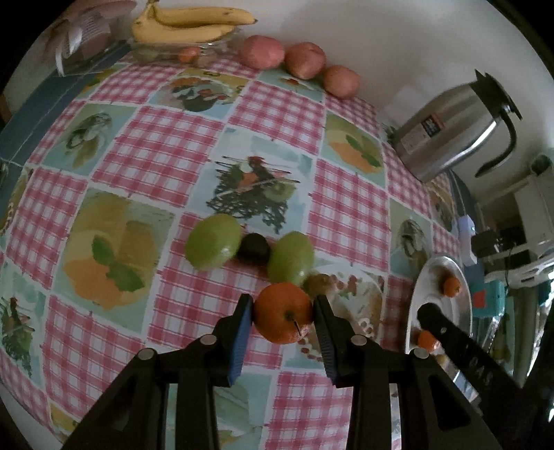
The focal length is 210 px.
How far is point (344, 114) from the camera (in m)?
0.314
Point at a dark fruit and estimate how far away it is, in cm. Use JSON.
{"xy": [255, 250], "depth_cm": 18.0}
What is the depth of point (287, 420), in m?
0.160
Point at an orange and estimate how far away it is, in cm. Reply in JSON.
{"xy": [281, 306], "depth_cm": 11.2}
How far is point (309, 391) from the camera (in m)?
0.178
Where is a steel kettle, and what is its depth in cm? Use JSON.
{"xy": [441, 144], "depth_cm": 26.1}
